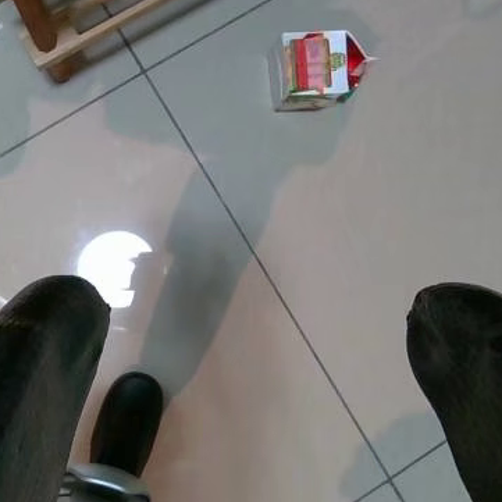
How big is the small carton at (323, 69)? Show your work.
Actual size ≈ 11.0 cm
Edge pixels: (270, 72), (366, 68)
Size in the image = √((366 - 270)² + (72 - 68)²) = 96 px
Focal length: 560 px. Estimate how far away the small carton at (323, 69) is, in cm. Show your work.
Distance = focal length · actual size / size in the image = 560 · 11.0 / 96 = 64.2 cm
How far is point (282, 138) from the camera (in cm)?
67.7
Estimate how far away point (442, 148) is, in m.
0.698
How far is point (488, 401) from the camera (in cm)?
7.5
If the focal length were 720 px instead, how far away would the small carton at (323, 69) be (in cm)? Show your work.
Distance = focal length · actual size / size in the image = 720 · 11.0 / 96 = 82.5 cm
